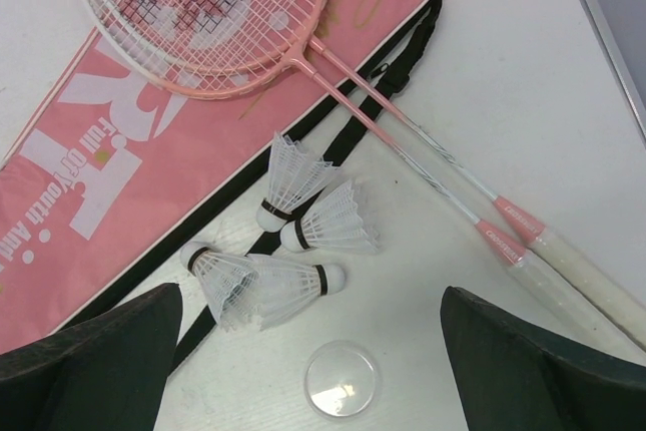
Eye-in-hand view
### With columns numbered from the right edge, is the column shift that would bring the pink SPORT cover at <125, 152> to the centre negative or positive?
negative

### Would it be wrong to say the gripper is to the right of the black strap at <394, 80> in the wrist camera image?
yes

